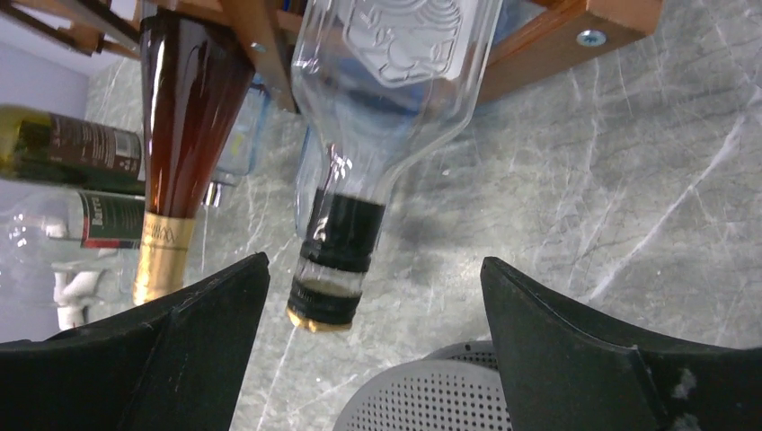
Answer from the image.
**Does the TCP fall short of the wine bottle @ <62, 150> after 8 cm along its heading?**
yes

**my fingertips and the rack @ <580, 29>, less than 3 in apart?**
no

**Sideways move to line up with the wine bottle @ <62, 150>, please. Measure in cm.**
left by 31.0 cm

